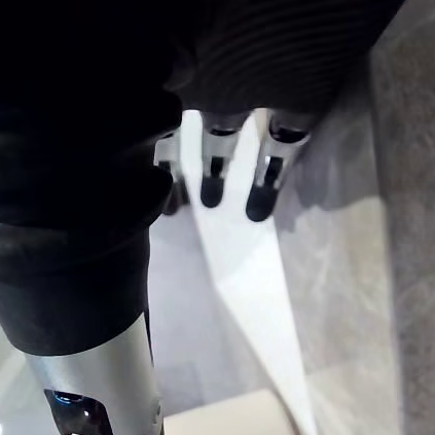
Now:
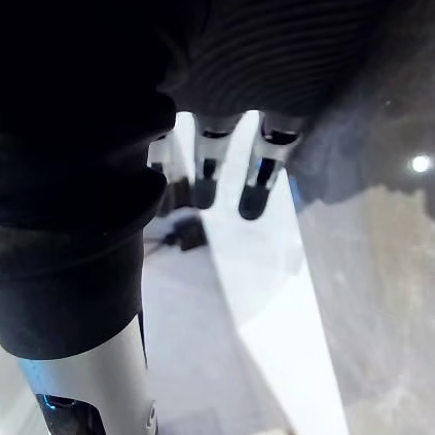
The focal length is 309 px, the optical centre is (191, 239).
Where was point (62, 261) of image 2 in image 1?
on the gripper
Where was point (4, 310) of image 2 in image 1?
on the gripper
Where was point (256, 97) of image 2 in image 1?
on the gripper
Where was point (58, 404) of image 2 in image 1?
on the gripper
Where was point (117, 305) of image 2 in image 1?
on the gripper
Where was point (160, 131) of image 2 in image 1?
on the gripper
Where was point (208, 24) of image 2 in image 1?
on the gripper
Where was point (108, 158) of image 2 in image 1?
on the gripper
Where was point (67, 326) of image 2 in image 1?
on the gripper
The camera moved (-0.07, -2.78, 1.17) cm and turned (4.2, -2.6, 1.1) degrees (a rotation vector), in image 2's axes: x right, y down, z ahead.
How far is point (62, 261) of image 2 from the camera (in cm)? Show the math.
In image 1: it moves with the camera, so can't triangulate
Depth by eye ≈ 6.0 cm
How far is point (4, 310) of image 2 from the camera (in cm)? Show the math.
In image 1: it moves with the camera, so can't triangulate
Depth by eye ≈ 6.8 cm
